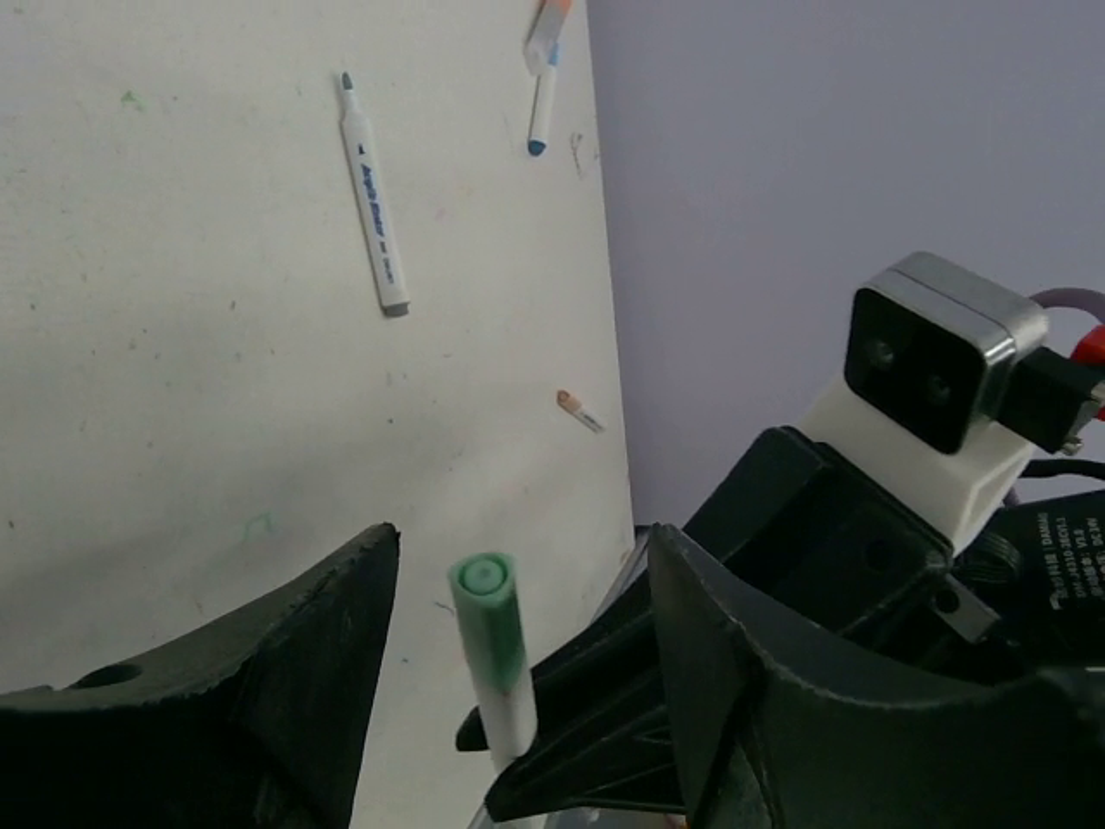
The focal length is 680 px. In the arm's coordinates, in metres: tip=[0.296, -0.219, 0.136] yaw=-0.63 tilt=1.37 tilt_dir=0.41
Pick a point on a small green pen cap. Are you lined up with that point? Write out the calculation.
Small green pen cap: at (480, 579)
Going straight down, the gripper lands at: (107, 528)
Gap right in the image ≈ -0.026 m (measured in the arm's xy plane; from this camera angle, the point appears right of the landing spot)
Gap up in the image ≈ -0.009 m
Image right, in the arm's axes = (cos(yaw), sin(yaw)) = (cos(-0.63), sin(-0.63)) = (0.808, -0.589)
Image up, in the arm's axes = (-sin(yaw), cos(yaw)) = (0.589, 0.808)
Move = gap right * image right + gap up * image up = -0.026 * (0.808, -0.589) + (-0.009) * (0.589, 0.808) = (-0.026, 0.008) m
New position = tip + move = (0.296, -0.219) + (-0.026, 0.008) = (0.270, -0.211) m
Length of the move = sqrt((-0.026)^2 + 0.008^2) = 0.027 m
Lined up (within 0.02 m)? 0.027 >= 0.02, so no
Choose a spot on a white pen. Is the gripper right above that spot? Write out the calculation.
White pen: at (354, 125)
Going straight down, the gripper lands at: (107, 528)
Gap right in the image ≈ 0.091 m
Gap up in the image ≈ 0.183 m
Image right, in the arm's axes = (cos(yaw), sin(yaw)) = (cos(-0.63), sin(-0.63)) = (0.808, -0.589)
Image up, in the arm's axes = (-sin(yaw), cos(yaw)) = (0.589, 0.808)
Move = gap right * image right + gap up * image up = 0.091 * (0.808, -0.589) + 0.183 * (0.589, 0.808) = (0.181, 0.094) m
New position = tip + move = (0.296, -0.219) + (0.181, 0.094) = (0.477, -0.125) m
Length of the move = sqrt(0.181^2 + 0.094^2) = 0.204 m
Lined up (within 0.02 m)? 0.204 >= 0.02, so no
